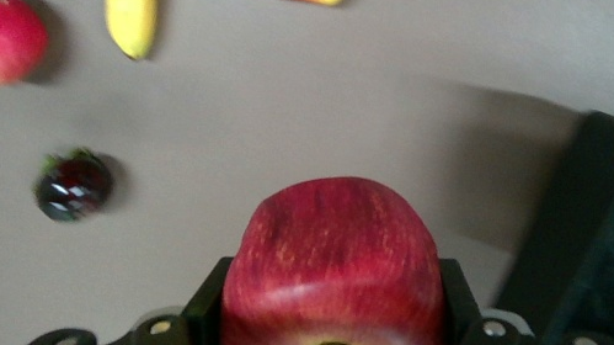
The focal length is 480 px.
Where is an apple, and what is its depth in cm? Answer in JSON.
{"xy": [332, 318], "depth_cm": 11.1}
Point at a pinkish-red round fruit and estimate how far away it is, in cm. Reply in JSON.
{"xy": [10, 38], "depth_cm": 37.7}
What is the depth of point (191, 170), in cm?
45.6
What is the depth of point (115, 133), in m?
0.449
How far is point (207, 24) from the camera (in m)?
0.426
